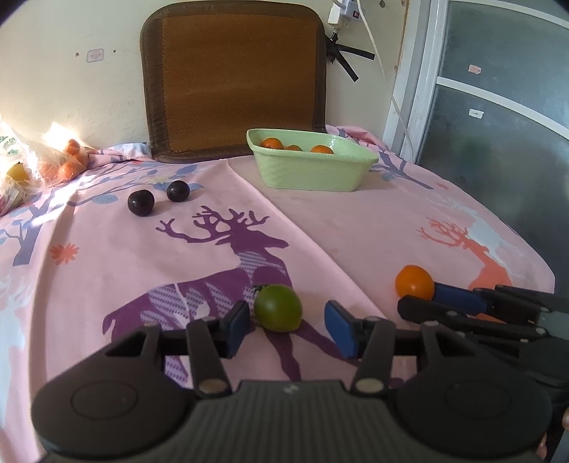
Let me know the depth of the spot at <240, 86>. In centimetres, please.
44.4
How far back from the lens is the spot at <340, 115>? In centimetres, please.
61.4
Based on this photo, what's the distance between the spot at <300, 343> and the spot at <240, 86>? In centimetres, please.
48.0
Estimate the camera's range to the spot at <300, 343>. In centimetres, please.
15.2
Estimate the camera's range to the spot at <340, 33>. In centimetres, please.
46.9
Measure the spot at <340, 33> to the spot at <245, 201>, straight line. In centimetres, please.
51.2
